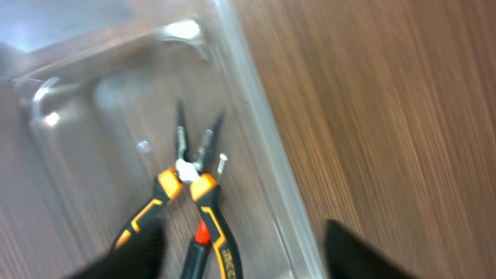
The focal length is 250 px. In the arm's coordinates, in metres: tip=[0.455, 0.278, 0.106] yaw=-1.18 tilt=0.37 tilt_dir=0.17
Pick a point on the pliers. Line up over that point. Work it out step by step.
Pliers: at (187, 173)
Going straight down, the gripper lands at: (234, 171)
Error right in the picture ≈ -0.036 m
Error up in the picture ≈ 0.002 m
Picture right, in the arm's axes = (cos(yaw), sin(yaw)) = (cos(-1.18), sin(-1.18)) = (0.381, -0.925)
Picture up, in the arm's axes = (-sin(yaw), cos(yaw)) = (0.925, 0.381)
Move = error right × picture right + error up × picture up = -0.036 × (0.381, -0.925) + 0.002 × (0.925, 0.381) = (-0.012, 0.034) m
New position = tip + move = (0.455, 0.278) + (-0.012, 0.034) = (0.443, 0.312) m
Distance to move = √((-0.012)² + 0.034²) = 0.036 m
Lined up to begin with (within 0.02 m)? 0.036 ≥ 0.02, so no
